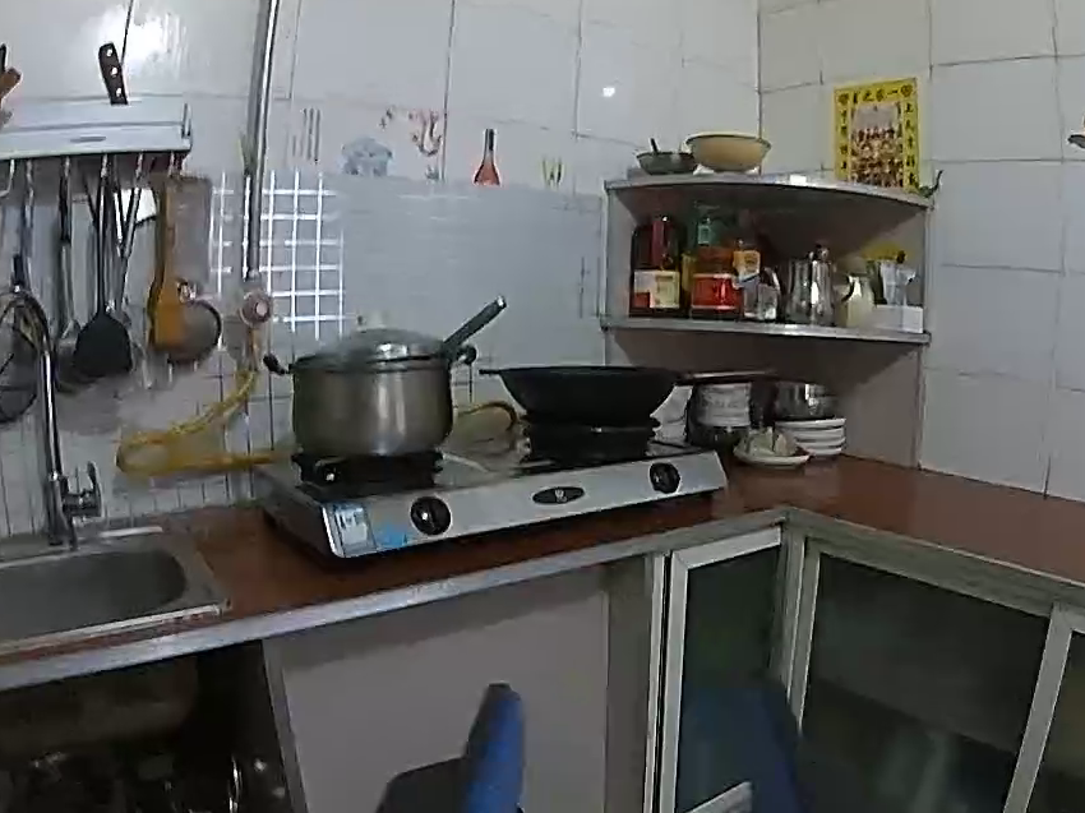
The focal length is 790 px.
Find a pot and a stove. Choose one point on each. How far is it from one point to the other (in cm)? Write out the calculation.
Pot: pixel (373, 393), depth: about 104.1 cm
Stove: pixel (351, 509), depth: about 93.8 cm
Offset in the image plane: about 16.2 cm
Depth offset = 104.1 - 93.8 = 10.3 cm
Straight-line distance = sqrt(offset in the image plane^2 + depth offset^2) = sqrt(16.2^2 + 10.3^2) = 19.2 cm
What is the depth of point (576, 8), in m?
1.525
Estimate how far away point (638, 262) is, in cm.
174.3
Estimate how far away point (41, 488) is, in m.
1.020
